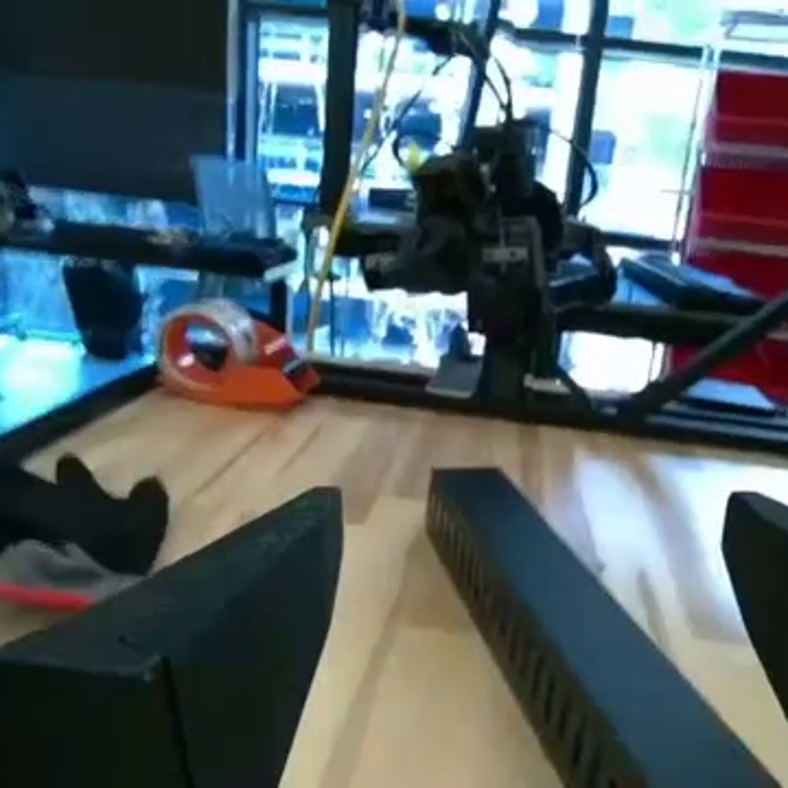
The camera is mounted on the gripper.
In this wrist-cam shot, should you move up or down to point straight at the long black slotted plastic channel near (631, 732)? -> down
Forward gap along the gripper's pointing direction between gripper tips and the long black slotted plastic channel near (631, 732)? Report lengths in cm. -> 11.4
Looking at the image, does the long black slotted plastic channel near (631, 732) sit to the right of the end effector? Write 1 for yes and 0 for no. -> 1
